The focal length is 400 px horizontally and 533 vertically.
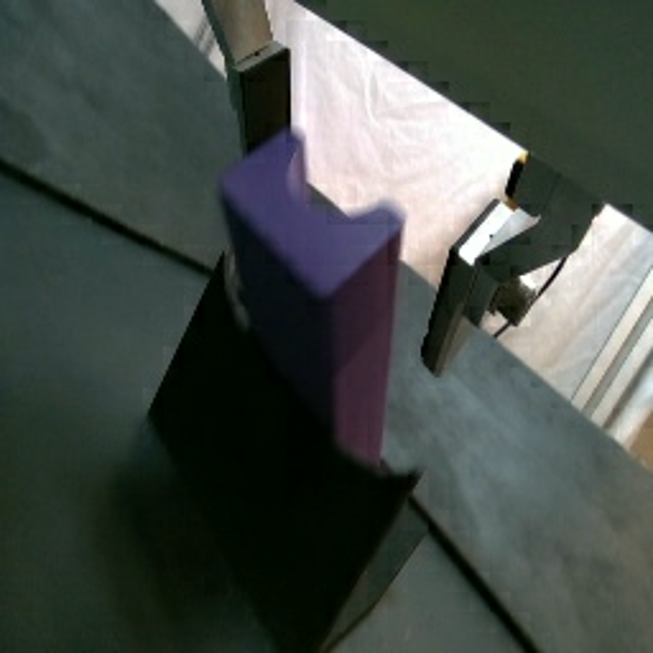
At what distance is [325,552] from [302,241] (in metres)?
0.086

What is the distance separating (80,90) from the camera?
1.133ft

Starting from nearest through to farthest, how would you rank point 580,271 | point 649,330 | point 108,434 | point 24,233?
point 108,434 → point 24,233 → point 649,330 → point 580,271

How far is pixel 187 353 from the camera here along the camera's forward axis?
196mm

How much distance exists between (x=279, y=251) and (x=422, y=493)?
11.32 inches

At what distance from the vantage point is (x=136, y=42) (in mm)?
400

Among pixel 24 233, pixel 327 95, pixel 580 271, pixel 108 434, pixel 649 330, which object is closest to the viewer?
pixel 108 434

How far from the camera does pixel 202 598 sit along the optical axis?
14.5cm

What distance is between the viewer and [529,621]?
30.4cm

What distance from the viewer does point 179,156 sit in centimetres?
43.6

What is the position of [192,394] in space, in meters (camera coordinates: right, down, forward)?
(-0.060, 0.023, 0.191)

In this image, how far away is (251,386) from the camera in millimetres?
174

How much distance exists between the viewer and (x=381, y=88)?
725 mm

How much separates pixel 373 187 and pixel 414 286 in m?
0.237

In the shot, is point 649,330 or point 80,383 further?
point 649,330

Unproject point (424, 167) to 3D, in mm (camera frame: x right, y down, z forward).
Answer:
(175, -202, 660)

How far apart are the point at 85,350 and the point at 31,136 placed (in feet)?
0.615

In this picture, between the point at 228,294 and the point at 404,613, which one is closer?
the point at 228,294

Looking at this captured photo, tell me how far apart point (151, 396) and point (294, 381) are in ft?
0.333

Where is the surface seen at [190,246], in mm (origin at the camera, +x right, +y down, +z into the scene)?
(-142, -69, 440)

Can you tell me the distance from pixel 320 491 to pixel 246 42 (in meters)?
0.124

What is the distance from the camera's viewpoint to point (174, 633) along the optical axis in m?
0.128
